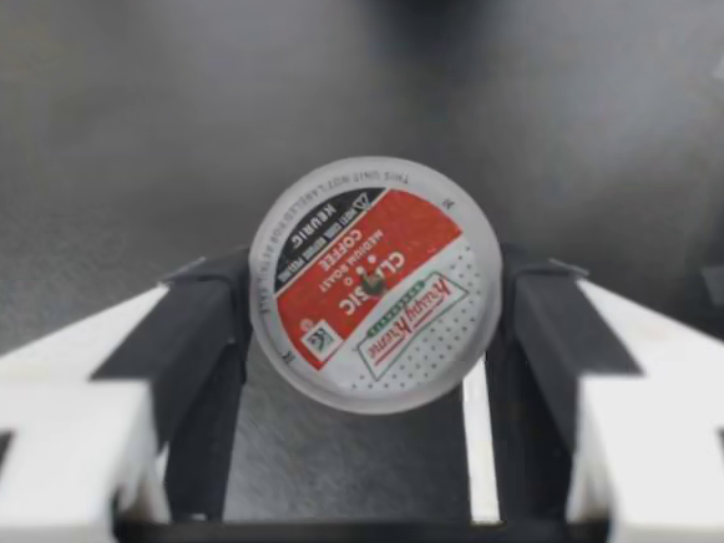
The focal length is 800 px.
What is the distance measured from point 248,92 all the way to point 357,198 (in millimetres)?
315

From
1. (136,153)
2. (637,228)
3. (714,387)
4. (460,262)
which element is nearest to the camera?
(714,387)

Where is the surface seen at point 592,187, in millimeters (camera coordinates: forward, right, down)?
(356, 103, -38)

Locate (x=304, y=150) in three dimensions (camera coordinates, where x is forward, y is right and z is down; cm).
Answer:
(38.7, -2.8, -5.9)

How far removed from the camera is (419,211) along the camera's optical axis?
0.119 metres

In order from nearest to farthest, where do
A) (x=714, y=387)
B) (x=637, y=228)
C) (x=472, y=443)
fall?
(x=714, y=387) < (x=472, y=443) < (x=637, y=228)

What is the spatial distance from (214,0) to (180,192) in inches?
5.96

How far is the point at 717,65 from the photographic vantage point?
39.0 cm

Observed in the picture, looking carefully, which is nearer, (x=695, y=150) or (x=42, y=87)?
(x=695, y=150)

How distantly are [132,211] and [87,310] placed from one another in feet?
0.187

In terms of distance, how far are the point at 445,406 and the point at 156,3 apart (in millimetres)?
317

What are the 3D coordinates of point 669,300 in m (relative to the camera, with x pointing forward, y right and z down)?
(0.316, 0.123, 0.012)

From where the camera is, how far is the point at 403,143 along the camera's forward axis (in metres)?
0.382

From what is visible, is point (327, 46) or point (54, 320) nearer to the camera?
point (54, 320)

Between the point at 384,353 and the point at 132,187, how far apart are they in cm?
29.7

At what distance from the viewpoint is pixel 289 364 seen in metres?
0.120

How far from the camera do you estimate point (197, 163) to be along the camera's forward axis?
39.1cm

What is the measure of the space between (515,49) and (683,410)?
0.374 m

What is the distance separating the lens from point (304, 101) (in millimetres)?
409

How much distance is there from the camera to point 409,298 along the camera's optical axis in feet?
0.388

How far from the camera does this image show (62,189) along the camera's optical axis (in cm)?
39.2

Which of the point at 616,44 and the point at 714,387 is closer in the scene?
the point at 714,387

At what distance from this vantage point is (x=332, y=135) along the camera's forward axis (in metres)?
0.392
